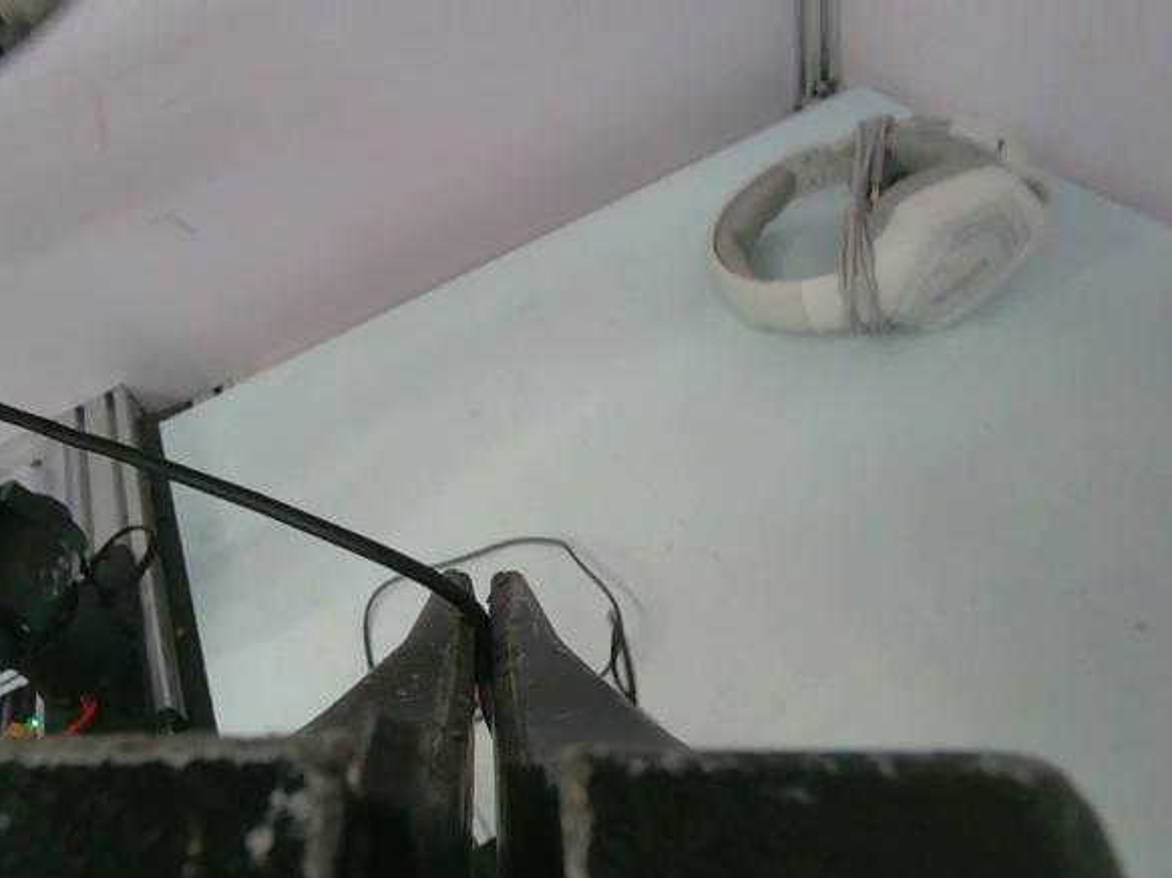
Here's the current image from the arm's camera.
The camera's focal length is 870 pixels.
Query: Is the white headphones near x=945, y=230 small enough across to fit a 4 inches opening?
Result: No.
